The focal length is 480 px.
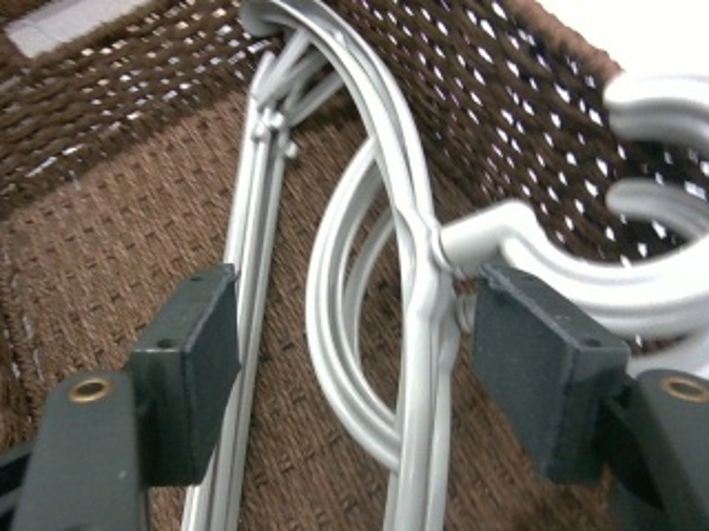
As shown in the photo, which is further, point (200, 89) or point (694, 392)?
point (200, 89)

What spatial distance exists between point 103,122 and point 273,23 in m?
0.12

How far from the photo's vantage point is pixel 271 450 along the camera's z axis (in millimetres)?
226

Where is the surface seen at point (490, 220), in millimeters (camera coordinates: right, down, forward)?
(41, -14, 148)

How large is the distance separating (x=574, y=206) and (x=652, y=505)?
159 mm

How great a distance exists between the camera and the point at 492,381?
99mm

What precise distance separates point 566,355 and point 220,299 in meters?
0.06

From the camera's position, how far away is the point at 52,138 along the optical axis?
270 mm

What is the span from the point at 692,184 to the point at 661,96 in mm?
32

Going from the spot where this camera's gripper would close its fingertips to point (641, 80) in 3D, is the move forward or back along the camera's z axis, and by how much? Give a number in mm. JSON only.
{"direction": "forward", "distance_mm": 29}

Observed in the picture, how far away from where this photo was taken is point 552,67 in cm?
17.4

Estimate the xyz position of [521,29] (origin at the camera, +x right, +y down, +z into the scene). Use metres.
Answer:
(0.060, -0.085, 0.176)

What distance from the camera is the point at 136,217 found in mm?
276

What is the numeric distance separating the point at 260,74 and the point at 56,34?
0.11 metres

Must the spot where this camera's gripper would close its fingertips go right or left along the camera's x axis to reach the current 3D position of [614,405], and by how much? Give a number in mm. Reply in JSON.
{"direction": "right", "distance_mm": 37}

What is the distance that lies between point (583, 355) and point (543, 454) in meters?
0.02

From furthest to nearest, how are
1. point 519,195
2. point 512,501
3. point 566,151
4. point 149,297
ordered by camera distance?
1. point 149,297
2. point 519,195
3. point 512,501
4. point 566,151

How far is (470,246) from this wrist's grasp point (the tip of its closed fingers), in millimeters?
55

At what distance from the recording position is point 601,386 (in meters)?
0.07

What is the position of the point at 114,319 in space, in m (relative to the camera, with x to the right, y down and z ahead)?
(-0.130, 0.029, 0.251)

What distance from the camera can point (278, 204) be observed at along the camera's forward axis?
0.27 metres

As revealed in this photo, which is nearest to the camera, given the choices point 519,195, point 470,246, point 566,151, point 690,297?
point 690,297

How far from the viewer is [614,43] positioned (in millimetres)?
303

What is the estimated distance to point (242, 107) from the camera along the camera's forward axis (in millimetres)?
304

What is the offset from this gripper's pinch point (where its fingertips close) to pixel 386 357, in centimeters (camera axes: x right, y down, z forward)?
(1.4, 3.7, 12.1)

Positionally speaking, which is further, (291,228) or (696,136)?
(291,228)

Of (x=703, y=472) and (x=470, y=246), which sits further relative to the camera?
(x=470, y=246)
